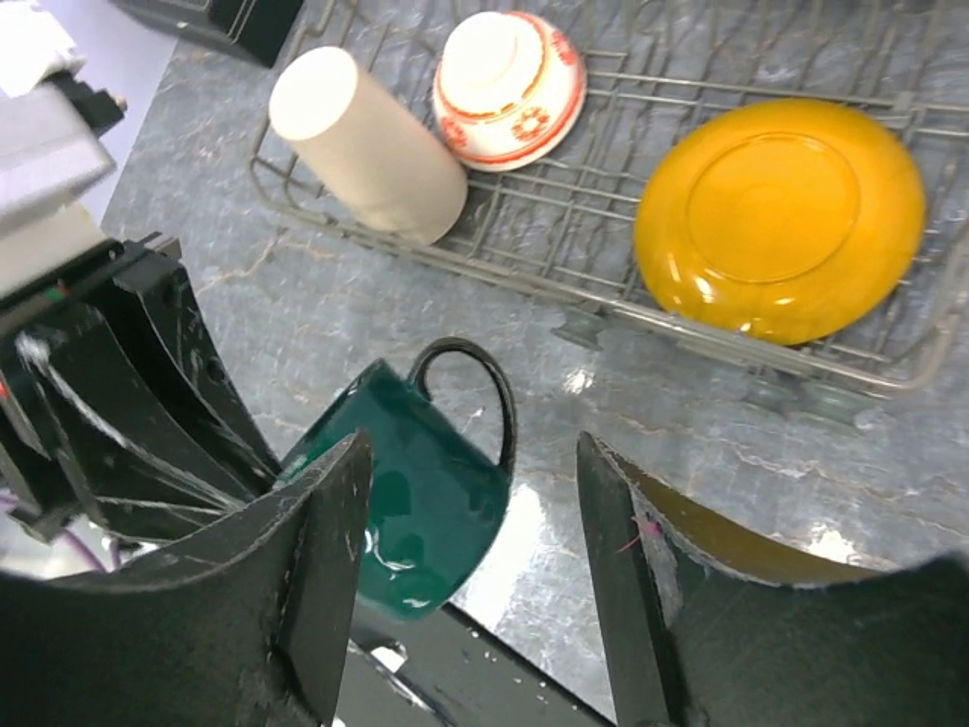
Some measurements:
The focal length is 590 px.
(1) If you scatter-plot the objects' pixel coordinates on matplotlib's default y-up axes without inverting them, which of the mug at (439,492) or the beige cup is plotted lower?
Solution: the beige cup
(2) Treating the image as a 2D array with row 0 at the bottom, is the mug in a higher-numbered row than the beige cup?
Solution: no
